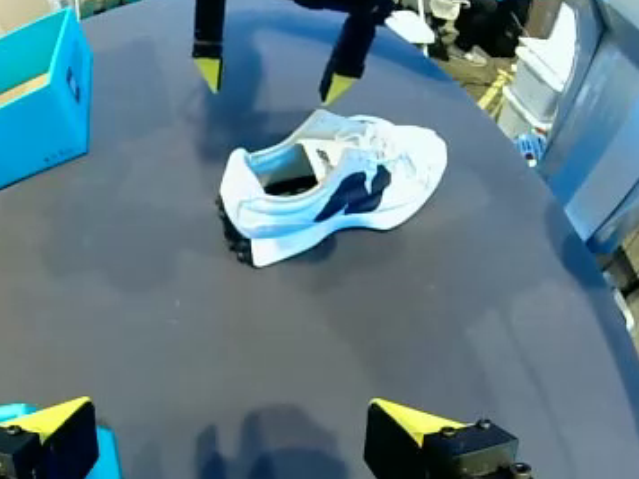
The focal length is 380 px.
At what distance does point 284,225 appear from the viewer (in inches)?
14.50

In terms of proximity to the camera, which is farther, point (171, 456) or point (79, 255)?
point (79, 255)

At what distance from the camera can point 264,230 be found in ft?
1.208

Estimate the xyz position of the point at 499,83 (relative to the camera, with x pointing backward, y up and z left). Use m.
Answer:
(-2.027, 0.951, -1.163)

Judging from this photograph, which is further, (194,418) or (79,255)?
(79,255)

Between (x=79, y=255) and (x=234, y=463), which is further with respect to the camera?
(x=79, y=255)

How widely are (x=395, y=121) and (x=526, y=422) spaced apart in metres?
0.441

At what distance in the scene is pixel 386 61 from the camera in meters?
0.654

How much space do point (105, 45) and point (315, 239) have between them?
71.0cm

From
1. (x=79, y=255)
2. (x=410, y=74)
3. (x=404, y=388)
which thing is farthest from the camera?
(x=410, y=74)

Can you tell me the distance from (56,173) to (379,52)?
613 millimetres

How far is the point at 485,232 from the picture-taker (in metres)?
0.452

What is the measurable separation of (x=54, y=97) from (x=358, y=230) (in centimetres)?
43.2

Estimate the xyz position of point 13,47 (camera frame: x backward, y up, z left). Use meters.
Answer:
(-0.537, 0.439, 0.619)

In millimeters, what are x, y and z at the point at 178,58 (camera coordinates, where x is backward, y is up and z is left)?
(-640, 358, 254)

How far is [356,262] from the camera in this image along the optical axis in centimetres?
41.5

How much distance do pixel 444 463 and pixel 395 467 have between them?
0.025 metres

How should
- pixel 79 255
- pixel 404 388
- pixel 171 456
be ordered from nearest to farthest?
pixel 171 456 → pixel 404 388 → pixel 79 255

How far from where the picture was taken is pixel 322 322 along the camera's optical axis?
37.4 cm

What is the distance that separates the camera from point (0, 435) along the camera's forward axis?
0.053 metres

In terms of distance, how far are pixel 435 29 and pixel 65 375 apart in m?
2.399

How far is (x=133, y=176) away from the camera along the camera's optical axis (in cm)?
46.5

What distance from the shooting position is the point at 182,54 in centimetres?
64.8
